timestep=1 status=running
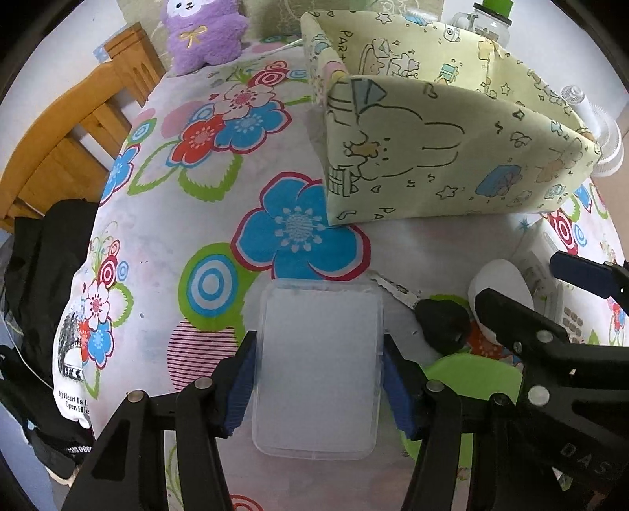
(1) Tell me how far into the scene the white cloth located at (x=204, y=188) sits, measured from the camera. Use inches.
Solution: The white cloth located at (x=204, y=188) appears at a camera distance of 6.5in.
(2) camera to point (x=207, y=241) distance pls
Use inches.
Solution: From the viewpoint of this photo, point (x=207, y=241) is 6.0in away.
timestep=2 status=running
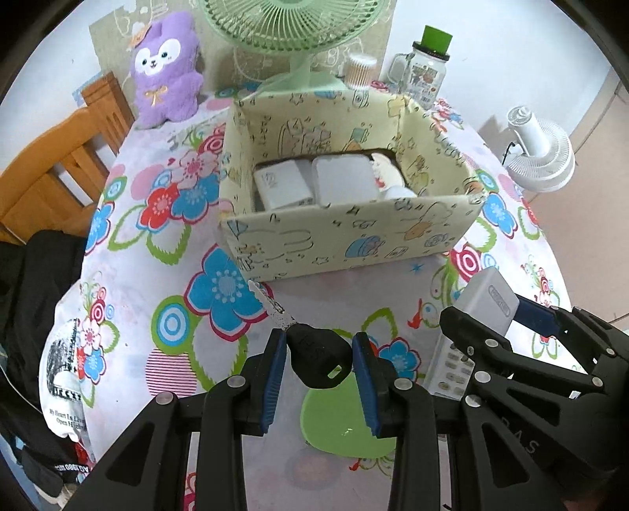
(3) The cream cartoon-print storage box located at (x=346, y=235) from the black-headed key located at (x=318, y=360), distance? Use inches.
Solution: A string stretched from the cream cartoon-print storage box located at (x=346, y=235) to the black-headed key located at (x=318, y=360) would measure 3.2in.
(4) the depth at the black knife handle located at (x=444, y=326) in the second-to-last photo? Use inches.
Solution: The distance between the lens and the black knife handle located at (x=444, y=326) in the second-to-last photo is 4.9in.
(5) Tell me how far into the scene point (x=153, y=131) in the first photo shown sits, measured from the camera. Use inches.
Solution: The distance from the camera to point (x=153, y=131) in the first photo shown comes out to 7.9in.
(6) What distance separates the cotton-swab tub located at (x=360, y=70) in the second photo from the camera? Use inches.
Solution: The cotton-swab tub located at (x=360, y=70) in the second photo sits 13.1in from the camera.
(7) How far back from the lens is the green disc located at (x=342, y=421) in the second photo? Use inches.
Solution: The distance between the lens and the green disc located at (x=342, y=421) in the second photo is 6.7in.
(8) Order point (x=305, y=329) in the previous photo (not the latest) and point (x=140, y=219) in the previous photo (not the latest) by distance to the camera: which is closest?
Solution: When point (x=305, y=329) in the previous photo (not the latest) and point (x=140, y=219) in the previous photo (not the latest) are compared by distance to the camera, the closer is point (x=305, y=329) in the previous photo (not the latest).
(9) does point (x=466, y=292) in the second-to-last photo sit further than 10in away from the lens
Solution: Nope.
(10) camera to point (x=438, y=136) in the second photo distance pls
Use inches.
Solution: The distance from the camera to point (x=438, y=136) in the second photo comes out to 7.2in.
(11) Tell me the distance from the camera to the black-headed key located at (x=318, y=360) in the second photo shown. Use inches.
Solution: The camera sees the black-headed key located at (x=318, y=360) in the second photo shown at a depth of 4.5in.
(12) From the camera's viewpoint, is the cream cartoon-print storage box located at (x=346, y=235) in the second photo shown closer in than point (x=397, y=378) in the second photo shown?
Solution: Nope.
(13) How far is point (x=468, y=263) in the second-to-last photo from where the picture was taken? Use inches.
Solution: The z-distance from the camera to point (x=468, y=263) in the second-to-last photo is 5.4in.
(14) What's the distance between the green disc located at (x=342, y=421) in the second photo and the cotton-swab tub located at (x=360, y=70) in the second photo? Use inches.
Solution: The distance from the green disc located at (x=342, y=421) in the second photo to the cotton-swab tub located at (x=360, y=70) in the second photo is 21.2in.
